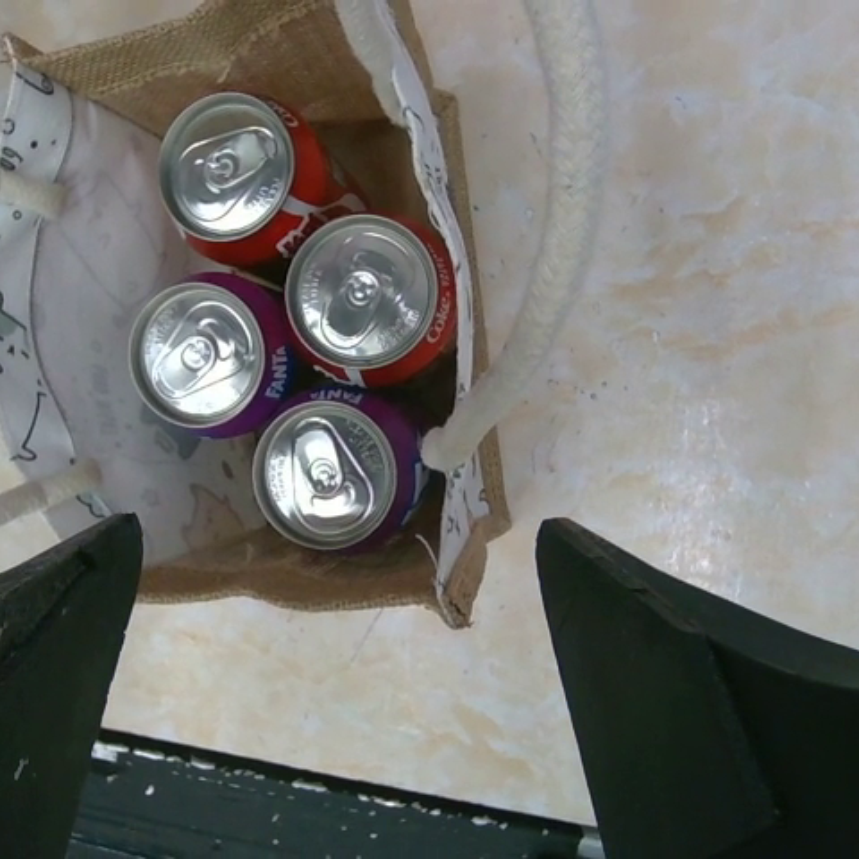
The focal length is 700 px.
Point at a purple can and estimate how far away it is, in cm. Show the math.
Pixel: (212, 339)
Edges: (212, 272), (212, 437)
Apparent span = 437 − 272 = 165 px
Actual span ≈ 6.2 cm
Depth = focal length × actual span / apparent span = 700 × 6.2 / 165 = 26.3 cm
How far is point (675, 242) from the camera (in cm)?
32.8
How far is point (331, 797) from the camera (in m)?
0.382
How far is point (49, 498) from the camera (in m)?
0.245
